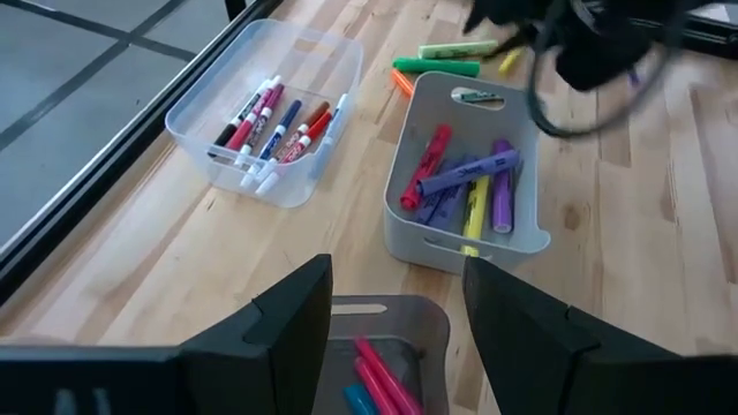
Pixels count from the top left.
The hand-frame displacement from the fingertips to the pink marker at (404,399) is 0.015 m to the right, 0.181 m down and 0.127 m forward.
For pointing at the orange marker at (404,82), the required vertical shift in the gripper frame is up.
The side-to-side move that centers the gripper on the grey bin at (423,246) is 0.035 m to the right.
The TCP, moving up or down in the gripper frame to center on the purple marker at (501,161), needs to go 0.031 m down.
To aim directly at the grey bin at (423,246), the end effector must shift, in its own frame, down.
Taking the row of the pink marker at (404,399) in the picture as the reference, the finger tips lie above it.
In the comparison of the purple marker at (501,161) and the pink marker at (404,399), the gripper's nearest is the pink marker.
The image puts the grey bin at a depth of 0.326 m.
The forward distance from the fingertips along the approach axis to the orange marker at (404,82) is 0.436 m.
